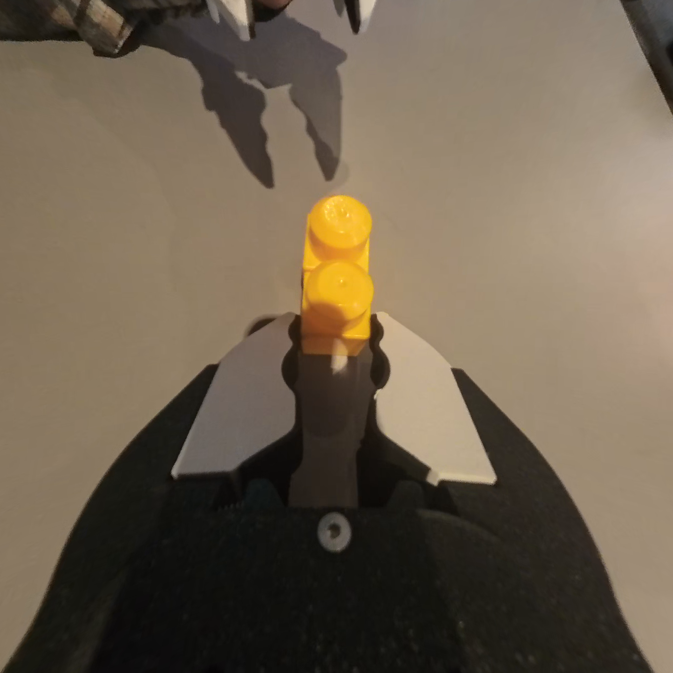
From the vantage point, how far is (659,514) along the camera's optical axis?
5.96 inches

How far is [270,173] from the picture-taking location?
0.627ft

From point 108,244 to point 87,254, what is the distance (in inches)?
0.49

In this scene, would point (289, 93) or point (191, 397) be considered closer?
point (191, 397)

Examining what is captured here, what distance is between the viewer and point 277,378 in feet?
0.288

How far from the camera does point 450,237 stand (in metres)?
0.190

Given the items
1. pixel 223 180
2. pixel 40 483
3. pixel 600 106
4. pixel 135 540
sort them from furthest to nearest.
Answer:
pixel 600 106 → pixel 223 180 → pixel 40 483 → pixel 135 540

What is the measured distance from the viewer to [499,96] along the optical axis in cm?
23.2

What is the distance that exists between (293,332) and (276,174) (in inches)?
5.24

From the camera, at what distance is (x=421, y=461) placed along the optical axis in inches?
2.54

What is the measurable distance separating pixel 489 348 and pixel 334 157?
166 mm

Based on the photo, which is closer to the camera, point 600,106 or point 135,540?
point 135,540

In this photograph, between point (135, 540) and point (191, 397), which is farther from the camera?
point (191, 397)

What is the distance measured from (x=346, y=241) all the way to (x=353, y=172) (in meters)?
0.110

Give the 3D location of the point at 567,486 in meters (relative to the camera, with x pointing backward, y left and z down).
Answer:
(-0.151, -0.124, 0.081)

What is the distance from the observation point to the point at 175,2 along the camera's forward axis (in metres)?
0.187

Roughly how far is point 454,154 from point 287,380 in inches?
8.49

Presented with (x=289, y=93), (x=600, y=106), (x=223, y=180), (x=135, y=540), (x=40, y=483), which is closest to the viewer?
(x=135, y=540)

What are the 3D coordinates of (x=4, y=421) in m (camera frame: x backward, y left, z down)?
(-0.137, 0.161, 0.041)

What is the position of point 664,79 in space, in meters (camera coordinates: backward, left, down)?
(-0.257, -0.298, -0.234)

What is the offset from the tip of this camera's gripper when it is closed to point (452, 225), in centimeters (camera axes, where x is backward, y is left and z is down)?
(-4.9, -7.9, -6.6)

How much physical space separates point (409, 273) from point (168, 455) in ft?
0.518

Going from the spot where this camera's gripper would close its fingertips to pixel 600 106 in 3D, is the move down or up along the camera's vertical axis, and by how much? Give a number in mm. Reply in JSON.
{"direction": "up", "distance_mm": 186}

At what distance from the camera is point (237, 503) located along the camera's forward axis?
6.6cm

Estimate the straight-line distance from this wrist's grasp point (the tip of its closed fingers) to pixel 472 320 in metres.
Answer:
0.089

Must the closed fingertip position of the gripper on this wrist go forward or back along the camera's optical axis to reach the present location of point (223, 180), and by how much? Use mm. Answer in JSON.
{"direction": "forward", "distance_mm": 43}

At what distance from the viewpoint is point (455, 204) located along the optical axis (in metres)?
0.198
